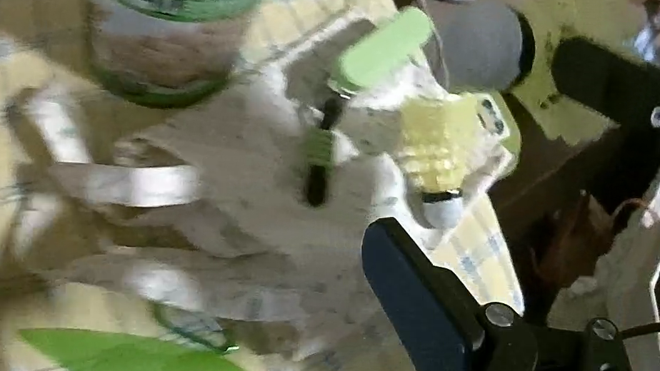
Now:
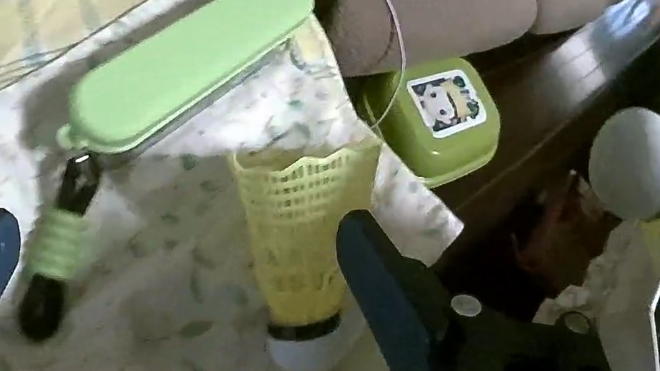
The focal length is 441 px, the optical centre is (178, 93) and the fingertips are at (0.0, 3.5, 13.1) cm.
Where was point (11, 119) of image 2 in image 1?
[279, 81]
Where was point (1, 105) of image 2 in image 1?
[273, 73]
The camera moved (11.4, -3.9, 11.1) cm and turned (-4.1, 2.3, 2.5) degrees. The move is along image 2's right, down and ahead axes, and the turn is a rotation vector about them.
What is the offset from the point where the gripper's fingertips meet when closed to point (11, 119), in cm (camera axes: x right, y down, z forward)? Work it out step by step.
In image 1: (279, 81)
Lens distortion: small
Corrected for the turn = (279, 81) rotated by (4.1, -2.3, -2.5) degrees = (260, 46)
Parallax in x = 260 - 11 = 249 px
Pixels from centre = 260 - 178 = 82 px
Depth = (focal length * move right - pixels from centre * move ahead) / parallax = (441 * 11.4 - 82 * 11.1) / 249 = (5027.4 - 910.2) / 249 = 4117.2 / 249 = 16.5 cm
Right of the camera ~ -6.6 cm
Down from the camera ~ 1.0 cm
From the fingertips = (right, down, depth) - fingertips = (-6.6, 1.0, 16.5) - (0.0, 3.5, 13.1) = (-6.6, -2.5, 3.4) cm
Between the fingers? no
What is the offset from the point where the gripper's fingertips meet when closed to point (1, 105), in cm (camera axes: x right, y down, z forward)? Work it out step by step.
In image 1: (273, 73)
Lens distortion: small
Corrected for the turn = (273, 73) rotated by (4.1, -2.3, -2.5) degrees = (254, 38)
Parallax in x = 254 - 1 = 253 px
Pixels from centre = 254 - 178 = 76 px
Depth = (focal length * move right - pixels from centre * move ahead) / parallax = (441 * 11.4 - 76 * 11.1) / 253 = (5027.4 - 843.6) / 253 = 4183.8 / 253 = 16.5 cm
Right of the camera ~ -7.1 cm
Down from the camera ~ 0.5 cm
From the fingertips = (right, down, depth) - fingertips = (-7.1, 0.5, 16.5) - (0.0, 3.5, 13.1) = (-7.1, -3.0, 3.4) cm
Between the fingers? no
